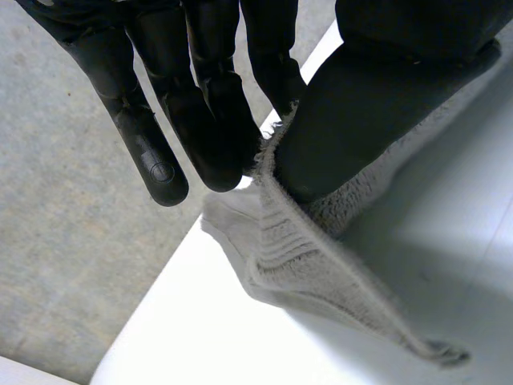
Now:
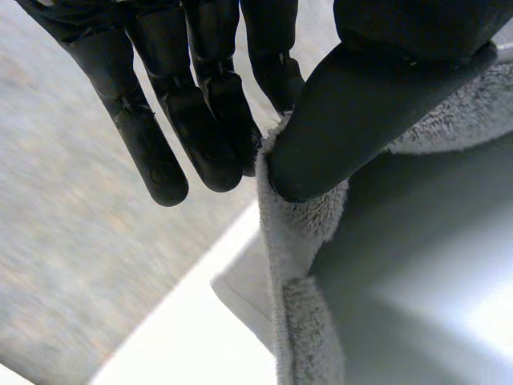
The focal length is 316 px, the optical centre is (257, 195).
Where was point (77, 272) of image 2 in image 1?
[68, 276]
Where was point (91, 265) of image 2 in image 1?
[80, 269]
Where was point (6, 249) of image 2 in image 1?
[1, 267]
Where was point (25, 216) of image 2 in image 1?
[12, 237]
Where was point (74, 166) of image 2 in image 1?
[47, 185]
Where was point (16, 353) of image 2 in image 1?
[29, 352]
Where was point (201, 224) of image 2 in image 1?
[172, 218]
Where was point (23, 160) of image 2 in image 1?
[0, 188]
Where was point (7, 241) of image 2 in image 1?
[1, 260]
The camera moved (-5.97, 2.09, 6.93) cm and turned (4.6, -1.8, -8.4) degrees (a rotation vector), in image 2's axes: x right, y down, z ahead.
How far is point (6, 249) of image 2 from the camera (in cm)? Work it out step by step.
Match in image 1: (1, 267)
Lens distortion: small
Corrected for the turn = (1, 267) rotated by (-4.6, 1.8, 8.4) degrees = (4, 254)
Disparity in y = 254 - 249 = 5 px, too small to triangulate
Depth ≈ 46.6 cm
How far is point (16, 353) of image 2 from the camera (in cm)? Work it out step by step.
Match in image 1: (29, 352)
Lens distortion: small
Corrected for the turn = (29, 352) rotated by (-4.6, 1.8, 8.4) degrees = (13, 345)
Disparity in y = 345 - 353 = -8 px, too small to triangulate
Depth ≈ 47.9 cm
